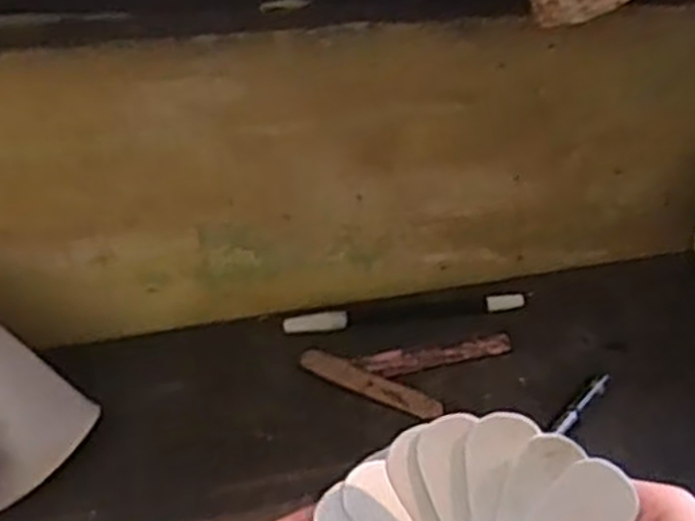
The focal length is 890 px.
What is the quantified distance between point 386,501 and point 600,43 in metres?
0.269

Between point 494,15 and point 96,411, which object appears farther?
point 96,411

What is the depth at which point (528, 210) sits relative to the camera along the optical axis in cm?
53.6

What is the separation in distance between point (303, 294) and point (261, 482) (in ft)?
0.404

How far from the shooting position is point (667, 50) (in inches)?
18.64

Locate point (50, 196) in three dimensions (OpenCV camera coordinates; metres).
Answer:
(-0.149, -0.032, 0.469)

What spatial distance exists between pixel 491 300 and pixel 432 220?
0.209ft

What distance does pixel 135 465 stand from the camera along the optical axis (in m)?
0.479

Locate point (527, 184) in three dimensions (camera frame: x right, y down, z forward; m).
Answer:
(0.109, -0.045, 0.523)

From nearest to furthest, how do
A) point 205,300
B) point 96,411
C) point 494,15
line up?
point 494,15, point 96,411, point 205,300

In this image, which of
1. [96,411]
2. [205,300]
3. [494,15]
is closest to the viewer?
[494,15]

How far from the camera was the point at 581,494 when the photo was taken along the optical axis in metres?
0.334

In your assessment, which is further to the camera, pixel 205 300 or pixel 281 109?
pixel 205 300

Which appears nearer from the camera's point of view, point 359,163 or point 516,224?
point 359,163

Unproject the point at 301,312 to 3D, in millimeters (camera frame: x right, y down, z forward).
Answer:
(-26, 32, 544)

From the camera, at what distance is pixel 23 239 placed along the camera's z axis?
1.580 feet

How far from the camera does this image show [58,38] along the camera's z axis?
0.420 m

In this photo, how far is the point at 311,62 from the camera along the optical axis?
1.444 ft

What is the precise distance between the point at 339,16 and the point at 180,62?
0.079 meters

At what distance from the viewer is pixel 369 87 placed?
18.05 inches

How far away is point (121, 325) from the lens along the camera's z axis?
530mm

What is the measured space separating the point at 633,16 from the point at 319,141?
0.179 m

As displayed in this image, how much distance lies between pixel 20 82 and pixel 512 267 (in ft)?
0.990
